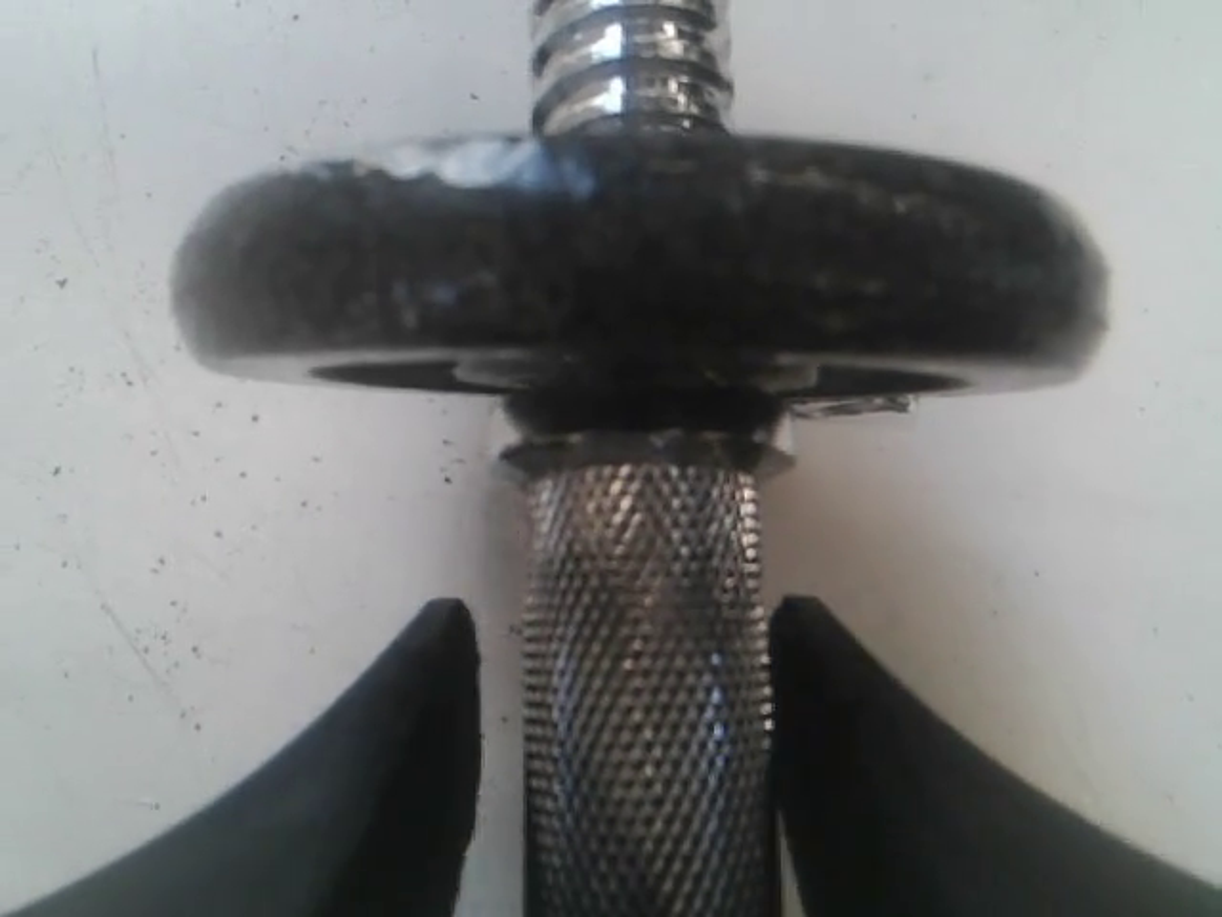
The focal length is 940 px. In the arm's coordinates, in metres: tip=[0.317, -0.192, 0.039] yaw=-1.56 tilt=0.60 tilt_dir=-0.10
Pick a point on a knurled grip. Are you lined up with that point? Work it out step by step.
Knurled grip: at (648, 650)
Spot straight below the gripper: (620, 666)
Gap right in the picture ≈ -0.001 m
Gap up in the picture ≈ 0.002 m
Picture right, in the arm's axes = (cos(yaw), sin(yaw)) = (cos(-1.56), sin(-1.56)) = (0.011, -1.000)
Picture up, in the arm's axes = (-sin(yaw), cos(yaw)) = (1.000, 0.011)
Move = gap right * picture right + gap up * picture up = -0.001 * (0.011, -1.000) + 0.002 * (1.000, 0.011) = (0.002, 0.001) m
Target = tip + move = (0.317, -0.192) + (0.002, 0.001) = (0.319, -0.191) m
Distance to move = sqrt(0.002^2 + 0.001^2) = 0.002 m
Lined up (within 0.02 m)? 0.002 < 0.02, so yes
